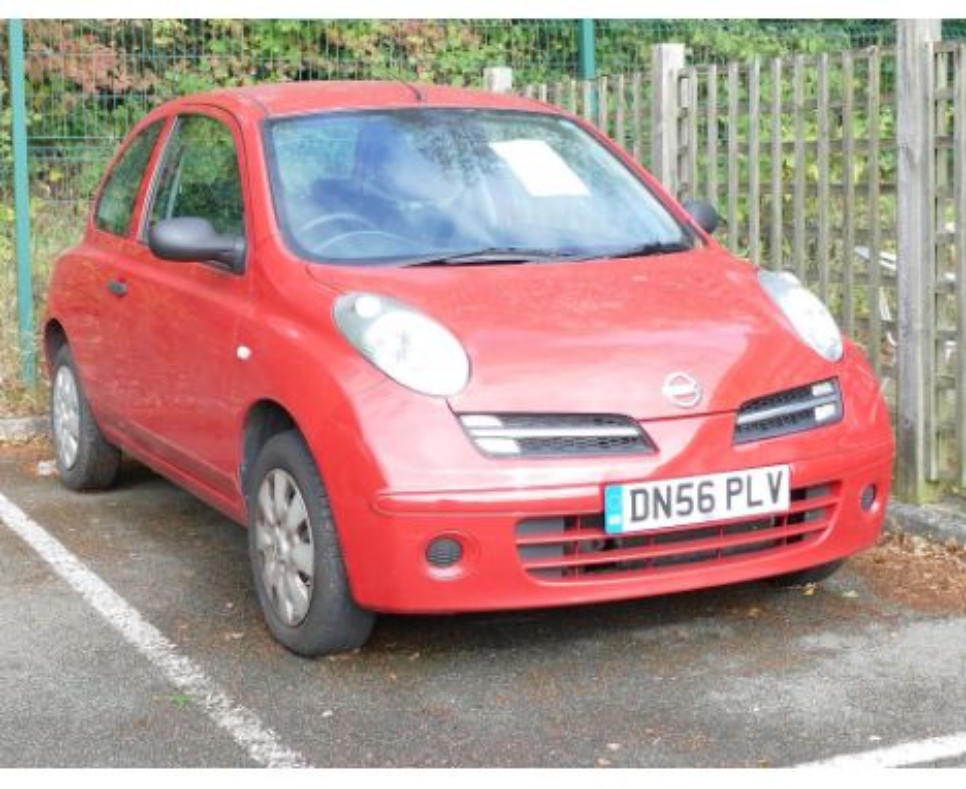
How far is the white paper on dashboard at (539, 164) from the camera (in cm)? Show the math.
Edge pixels: (490, 143), (589, 194)
Real size ≈ 37.6 cm
Size in the image = √((589 - 490)² + (194 - 143)²) = 111 px
Focal length ≈ 1620 px
Depth = focal length × real size / size in the image = 1620 × 37.6 / 111 = 548.8 cm
